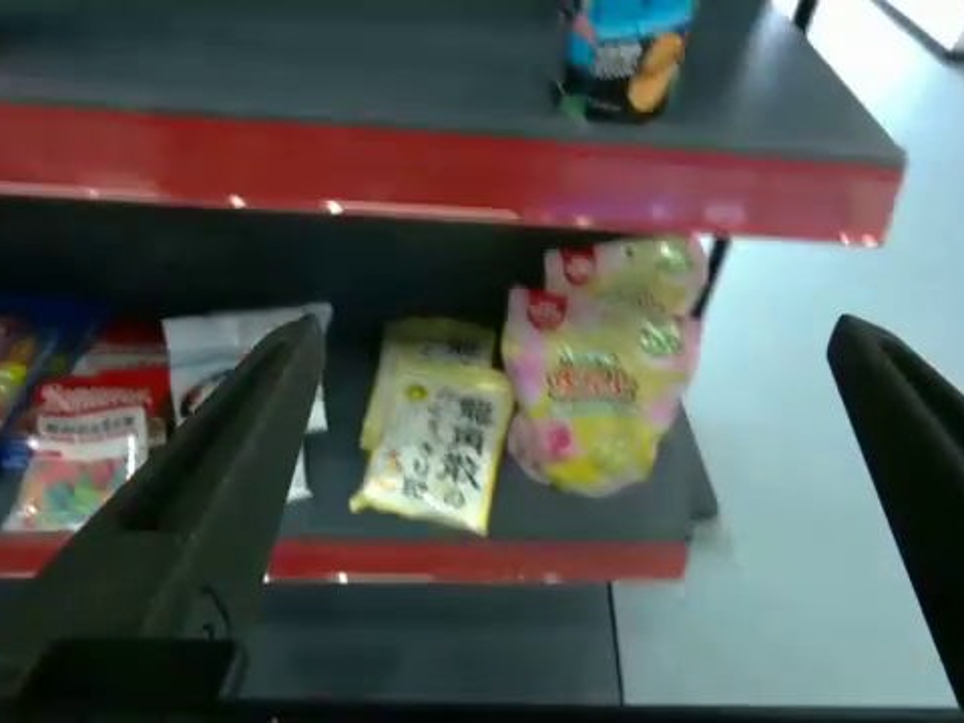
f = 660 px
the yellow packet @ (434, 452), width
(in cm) Around 11.9 centimeters, I'd say.
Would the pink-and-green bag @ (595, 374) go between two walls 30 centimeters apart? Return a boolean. true
